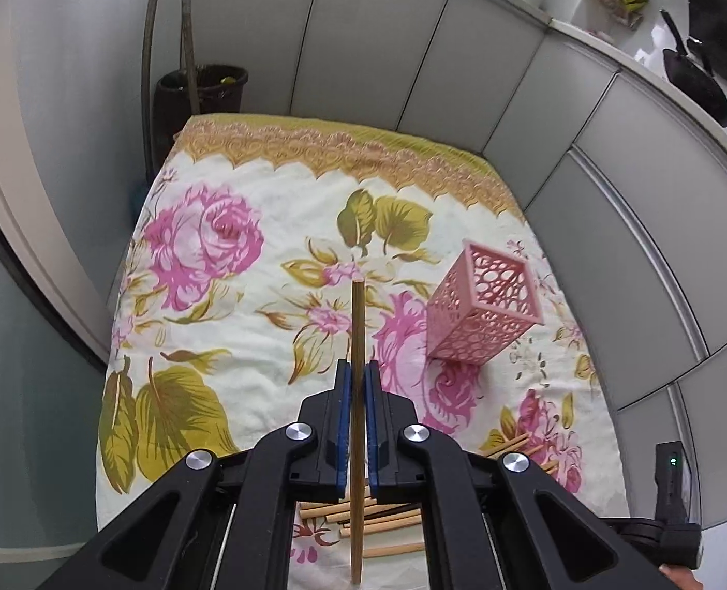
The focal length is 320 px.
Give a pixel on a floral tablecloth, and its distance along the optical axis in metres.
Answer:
[236,316], 0.284 metres

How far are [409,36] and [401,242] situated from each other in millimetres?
860

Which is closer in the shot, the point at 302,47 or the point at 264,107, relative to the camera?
the point at 302,47

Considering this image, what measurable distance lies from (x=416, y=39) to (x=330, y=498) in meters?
1.151

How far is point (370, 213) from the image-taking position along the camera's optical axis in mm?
414

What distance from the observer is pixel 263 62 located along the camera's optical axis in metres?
0.782

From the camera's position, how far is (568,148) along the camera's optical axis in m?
0.777

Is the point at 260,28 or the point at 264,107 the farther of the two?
the point at 264,107

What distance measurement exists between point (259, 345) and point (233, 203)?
18.6 centimetres

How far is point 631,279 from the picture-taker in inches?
23.99

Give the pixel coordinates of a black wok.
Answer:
(696, 78)

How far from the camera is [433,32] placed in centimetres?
76.1

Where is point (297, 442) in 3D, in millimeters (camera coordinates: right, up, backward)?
(-17, -38, -75)

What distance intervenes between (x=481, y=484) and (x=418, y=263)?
33.7 centimetres

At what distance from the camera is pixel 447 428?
0.910 ft

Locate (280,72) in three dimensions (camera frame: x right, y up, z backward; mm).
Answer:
(-268, 722, -824)

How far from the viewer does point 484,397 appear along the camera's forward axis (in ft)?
1.007

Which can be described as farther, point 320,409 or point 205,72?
point 205,72

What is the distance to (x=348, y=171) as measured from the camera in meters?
0.448
